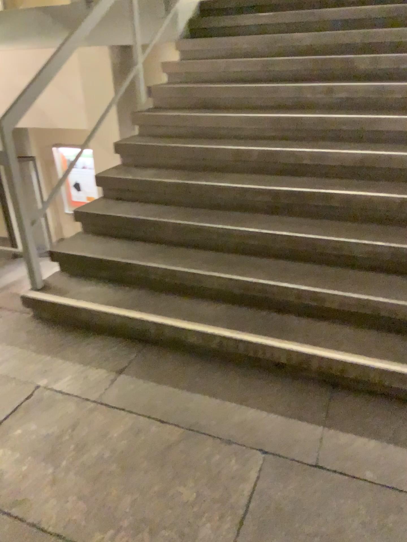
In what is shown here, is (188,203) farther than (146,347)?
Yes

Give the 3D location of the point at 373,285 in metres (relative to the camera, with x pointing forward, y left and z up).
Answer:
(2.17, -0.83, -0.10)

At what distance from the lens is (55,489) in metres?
1.58

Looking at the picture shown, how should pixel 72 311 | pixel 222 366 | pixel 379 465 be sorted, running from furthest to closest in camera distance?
pixel 72 311, pixel 222 366, pixel 379 465

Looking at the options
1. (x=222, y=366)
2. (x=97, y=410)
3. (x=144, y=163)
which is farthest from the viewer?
(x=144, y=163)

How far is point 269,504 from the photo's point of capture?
1.50 meters

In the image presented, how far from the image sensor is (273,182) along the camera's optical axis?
2.73 meters

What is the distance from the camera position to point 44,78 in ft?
7.97

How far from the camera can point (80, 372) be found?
7.09 ft

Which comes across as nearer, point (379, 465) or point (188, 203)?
point (379, 465)

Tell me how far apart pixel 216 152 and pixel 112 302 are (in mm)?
1263

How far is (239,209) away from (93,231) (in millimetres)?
966

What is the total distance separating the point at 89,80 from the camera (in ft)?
14.6

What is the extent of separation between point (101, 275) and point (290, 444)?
1.49m

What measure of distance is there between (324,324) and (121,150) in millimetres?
1947

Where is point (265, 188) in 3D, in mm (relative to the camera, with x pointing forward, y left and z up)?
(2693, -377, 464)

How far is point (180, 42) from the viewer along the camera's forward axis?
3.83 m

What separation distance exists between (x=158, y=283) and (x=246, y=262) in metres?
0.52

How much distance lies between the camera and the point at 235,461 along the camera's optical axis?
166 cm

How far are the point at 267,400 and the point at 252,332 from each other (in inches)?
13.1

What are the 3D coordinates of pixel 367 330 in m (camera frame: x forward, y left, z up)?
(2.11, -0.78, -0.31)

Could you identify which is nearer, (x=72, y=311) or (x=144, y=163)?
(x=72, y=311)

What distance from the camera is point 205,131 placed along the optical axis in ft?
10.6
